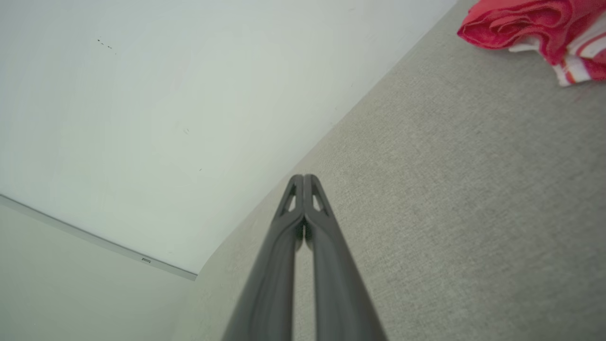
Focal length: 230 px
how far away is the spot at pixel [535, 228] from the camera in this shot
12.8 centimetres
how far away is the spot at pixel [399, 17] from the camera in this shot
48.7 centimetres
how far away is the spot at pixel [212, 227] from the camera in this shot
89.5 centimetres
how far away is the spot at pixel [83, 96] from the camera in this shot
62.1 centimetres
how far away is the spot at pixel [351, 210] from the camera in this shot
25.9 centimetres
